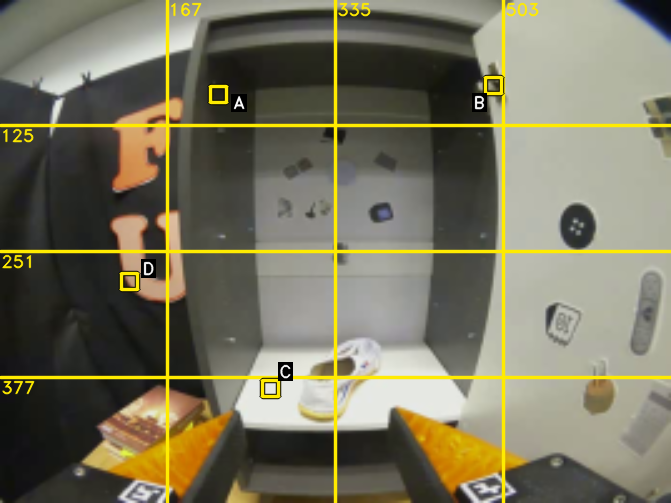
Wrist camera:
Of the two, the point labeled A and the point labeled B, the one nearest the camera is the point labeled B.
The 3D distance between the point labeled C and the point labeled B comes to 22 inches.
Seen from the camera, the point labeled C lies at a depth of 17 inches.
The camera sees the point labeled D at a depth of 32 inches.
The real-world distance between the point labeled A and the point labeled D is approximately 28 inches.
